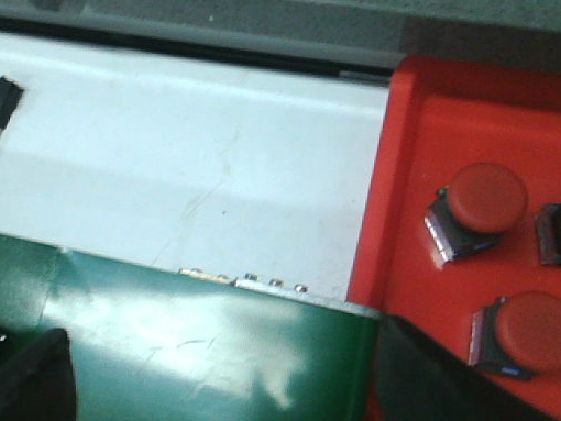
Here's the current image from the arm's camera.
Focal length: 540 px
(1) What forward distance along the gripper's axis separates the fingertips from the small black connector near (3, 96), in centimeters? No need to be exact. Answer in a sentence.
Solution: To be level with the small black connector near (3, 96), the gripper must still advance 33 cm.
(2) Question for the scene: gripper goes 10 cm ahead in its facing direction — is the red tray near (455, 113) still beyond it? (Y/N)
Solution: Y
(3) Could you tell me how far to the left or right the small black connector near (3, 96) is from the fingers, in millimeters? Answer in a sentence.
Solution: The lateral offset of the small black connector near (3, 96) from the gripper fingertips is 173 mm left.
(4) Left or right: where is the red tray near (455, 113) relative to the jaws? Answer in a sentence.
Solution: Compared with the jaws, the red tray near (455, 113) is off to the right.
